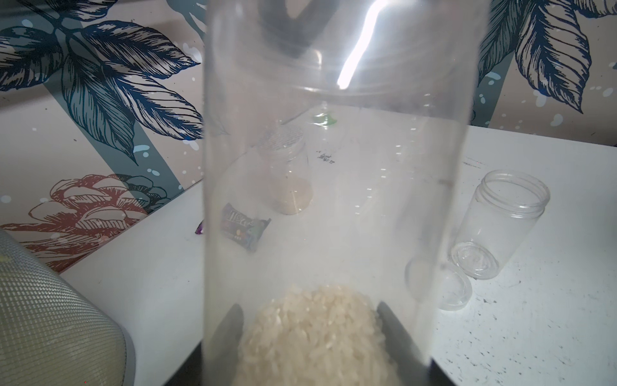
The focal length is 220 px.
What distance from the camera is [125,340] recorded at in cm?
26.3

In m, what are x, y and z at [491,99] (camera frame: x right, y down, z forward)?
(0.451, -0.202, 0.527)

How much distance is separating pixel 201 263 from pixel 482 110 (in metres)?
0.71

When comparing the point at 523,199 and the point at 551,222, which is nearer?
the point at 523,199

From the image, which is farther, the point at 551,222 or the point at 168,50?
the point at 168,50

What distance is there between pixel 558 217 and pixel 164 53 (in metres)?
0.73

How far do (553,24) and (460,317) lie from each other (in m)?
0.54

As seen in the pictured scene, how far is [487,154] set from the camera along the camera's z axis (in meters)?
0.44

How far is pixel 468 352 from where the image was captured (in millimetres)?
221

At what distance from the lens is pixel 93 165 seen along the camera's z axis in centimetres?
40.0

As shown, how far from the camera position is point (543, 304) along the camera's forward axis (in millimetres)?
242

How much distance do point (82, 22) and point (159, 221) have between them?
12.84 inches

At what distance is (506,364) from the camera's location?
21.0 cm

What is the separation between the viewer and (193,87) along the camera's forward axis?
0.49m

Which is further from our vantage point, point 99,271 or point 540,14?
point 540,14

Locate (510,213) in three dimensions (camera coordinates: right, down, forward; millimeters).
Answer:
(199, 23, 211)

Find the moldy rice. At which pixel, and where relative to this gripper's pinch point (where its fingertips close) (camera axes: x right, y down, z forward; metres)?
[313,334], offset (0.002, -0.006, -0.025)

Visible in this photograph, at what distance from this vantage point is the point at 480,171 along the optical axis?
0.41m
